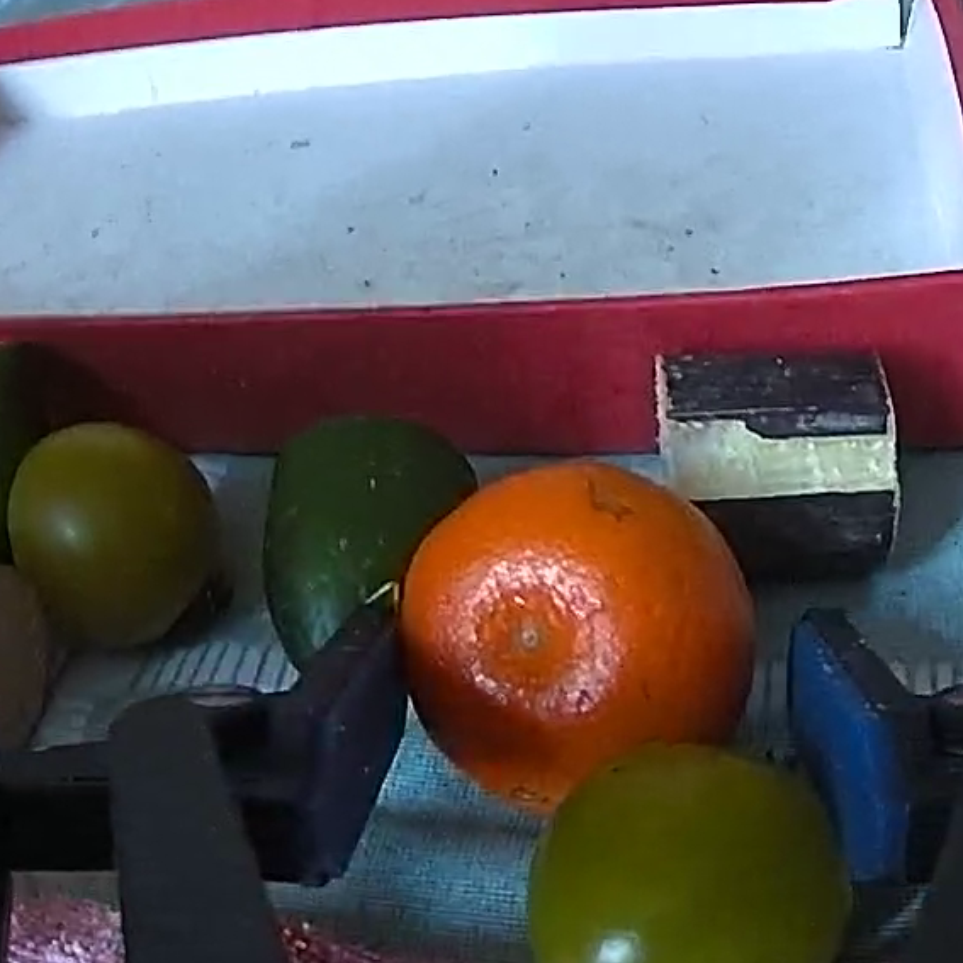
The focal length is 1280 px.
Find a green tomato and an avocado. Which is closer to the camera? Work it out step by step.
Green tomato: pixel (688, 875), depth ≈ 10.8 cm
Avocado: pixel (349, 518), depth ≈ 17.7 cm
Depths: 10.8 < 17.7
Closer: green tomato
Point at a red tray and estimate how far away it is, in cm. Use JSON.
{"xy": [272, 366], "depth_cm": 21.3}
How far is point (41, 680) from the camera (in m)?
0.173
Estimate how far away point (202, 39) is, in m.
0.385
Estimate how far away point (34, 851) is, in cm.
8.5
